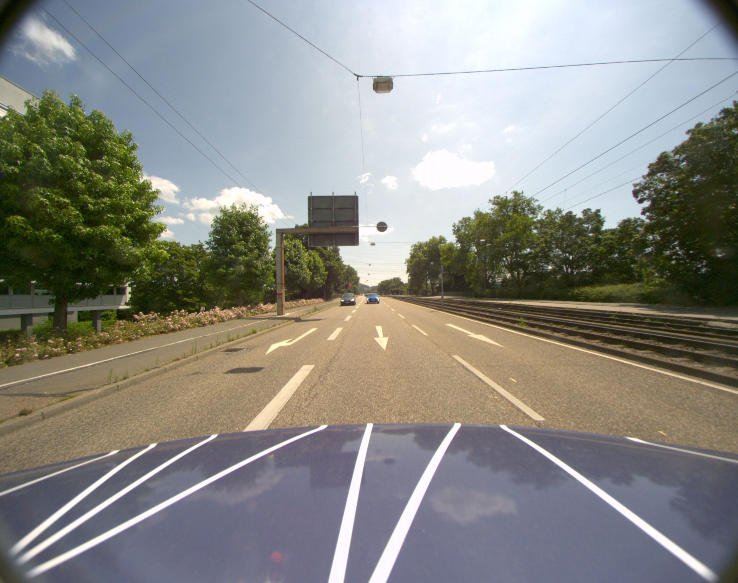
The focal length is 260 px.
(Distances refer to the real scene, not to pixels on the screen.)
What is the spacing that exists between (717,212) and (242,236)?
28.9 meters

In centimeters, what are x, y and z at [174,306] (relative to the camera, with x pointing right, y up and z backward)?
(-2198, -137, -2904)

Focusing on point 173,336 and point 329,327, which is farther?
point 329,327

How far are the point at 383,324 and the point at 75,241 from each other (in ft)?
35.3

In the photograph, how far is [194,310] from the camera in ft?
105

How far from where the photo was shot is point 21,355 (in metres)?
6.05

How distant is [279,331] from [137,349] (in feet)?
16.6

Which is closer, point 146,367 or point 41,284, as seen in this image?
point 146,367

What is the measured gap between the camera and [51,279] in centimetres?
746

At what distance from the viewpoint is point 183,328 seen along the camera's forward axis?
11109 mm

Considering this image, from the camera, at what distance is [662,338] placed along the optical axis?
7.72 metres

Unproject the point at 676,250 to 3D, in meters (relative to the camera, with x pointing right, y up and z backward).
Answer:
(24.85, 3.58, -21.03)

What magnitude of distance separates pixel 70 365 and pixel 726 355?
15152 mm

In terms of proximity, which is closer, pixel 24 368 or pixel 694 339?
pixel 24 368

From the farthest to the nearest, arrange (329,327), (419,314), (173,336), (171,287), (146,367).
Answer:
(171,287) → (419,314) → (329,327) → (173,336) → (146,367)

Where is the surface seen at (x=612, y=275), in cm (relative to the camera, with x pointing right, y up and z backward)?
(3174, 242, -3403)

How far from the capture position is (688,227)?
15.5 meters

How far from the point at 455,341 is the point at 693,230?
18.6m

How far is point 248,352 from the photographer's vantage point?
790 centimetres

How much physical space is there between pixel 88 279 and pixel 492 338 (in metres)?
12.8

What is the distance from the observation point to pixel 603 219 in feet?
110

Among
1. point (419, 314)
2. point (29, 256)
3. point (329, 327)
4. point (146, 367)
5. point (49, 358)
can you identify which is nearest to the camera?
point (146, 367)

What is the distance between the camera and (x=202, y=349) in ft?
25.3
